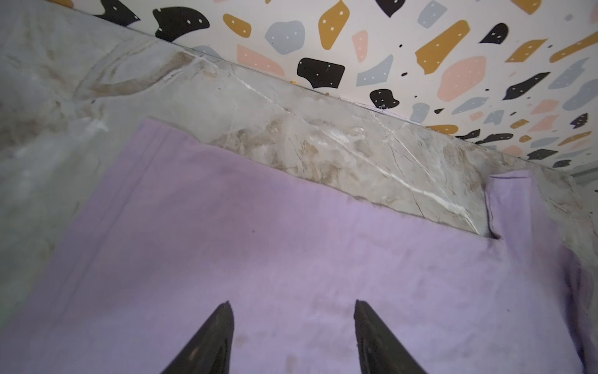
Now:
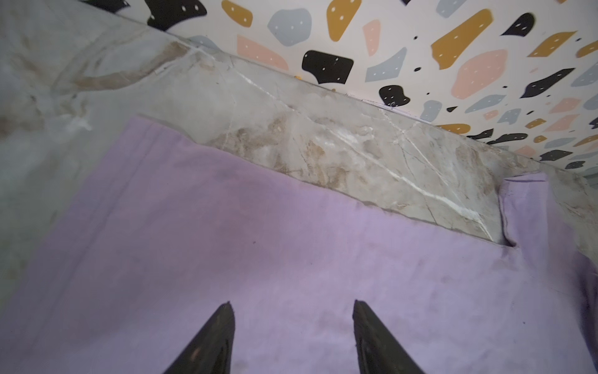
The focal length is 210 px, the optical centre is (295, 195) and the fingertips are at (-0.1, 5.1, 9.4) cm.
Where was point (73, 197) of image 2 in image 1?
[94, 189]
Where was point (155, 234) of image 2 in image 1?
[165, 222]
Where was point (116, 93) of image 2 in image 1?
[129, 98]
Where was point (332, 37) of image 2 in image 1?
[324, 46]
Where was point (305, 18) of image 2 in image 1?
[298, 29]
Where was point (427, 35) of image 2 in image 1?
[411, 43]
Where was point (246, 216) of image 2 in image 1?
[246, 208]
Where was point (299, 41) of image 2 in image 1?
[294, 50]
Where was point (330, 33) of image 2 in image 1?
[322, 42]
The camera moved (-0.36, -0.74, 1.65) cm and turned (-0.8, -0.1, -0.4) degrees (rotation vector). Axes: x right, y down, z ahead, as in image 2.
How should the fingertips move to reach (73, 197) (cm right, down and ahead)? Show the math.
Same point in image 1: (94, 189)
Lens distortion: small
Without the rotation = (94, 189) rotated by (0.8, 0.1, 0.4) degrees = (95, 185)
Parallax in x = 95 − 73 = 22 px
Pixels from centre = 95 − 295 = -200 px
Depth = (focal length × move right − pixels from centre × move ahead) / parallax = (210 × (-0.36) − (-200) × 1.65) / 22 = (-75.6 − (-330)) / 22 = 254.4 / 22 = 11.6 cm
Right of the camera = (x − centre x) × depth / focal length = (73 − 295) × 11.6 / 210 = -12.3 cm
Down from the camera = (y − centre y) × depth / focal length = (197 − 195) × 11.6 / 210 = 0.1 cm
Offset = (right, down, depth) − fingertips = (-12.3, 0.1, 11.6) − (-0.1, 5.1, 9.4) = (-12.2, -5.0, 2.2) cm
Between the fingers? no
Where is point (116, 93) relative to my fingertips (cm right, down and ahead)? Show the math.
Same point in image 1: (129, 98)
Lens distortion: small
Without the rotation = (129, 98) rotated by (0.8, 0.1, 0.4) degrees = (129, 93)
Parallax in x = 129 − 116 = 13 px
Pixels from centre = 129 − 295 = -166 px
Depth = (focal length × move right − pixels from centre × move ahead) / parallax = (210 × (-0.36) − (-166) × 1.65) / 13 = (-75.6 − (-273.9)) / 13 = 198.3 / 13 = 15.3 cm
Right of the camera ≈ -13.1 cm
Down from the camera ≈ -7.0 cm
Offset = (right, down, depth) − fingertips = (-13.1, -7.0, 15.3) − (-0.1, 5.1, 9.4) = (-13.0, -12.1, 5.9) cm
Between the fingers? no
